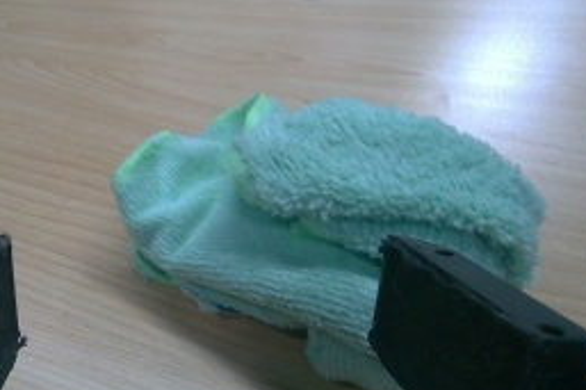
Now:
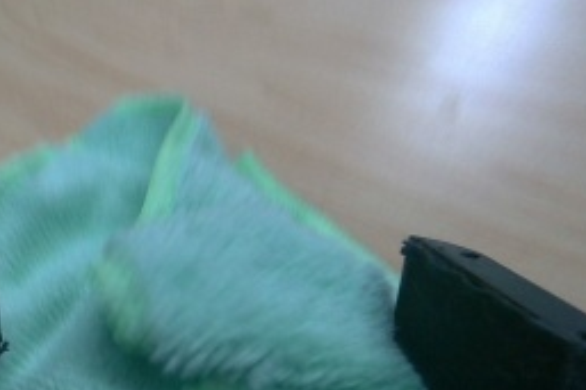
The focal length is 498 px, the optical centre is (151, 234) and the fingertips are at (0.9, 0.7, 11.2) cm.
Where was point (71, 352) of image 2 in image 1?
[217, 228]
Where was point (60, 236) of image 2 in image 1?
[196, 174]
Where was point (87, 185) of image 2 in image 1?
[210, 147]
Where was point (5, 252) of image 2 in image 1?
[165, 179]
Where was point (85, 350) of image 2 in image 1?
[225, 226]
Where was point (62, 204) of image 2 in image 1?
[198, 154]
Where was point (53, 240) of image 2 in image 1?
[193, 176]
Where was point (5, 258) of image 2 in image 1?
[166, 184]
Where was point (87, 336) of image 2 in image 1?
[226, 217]
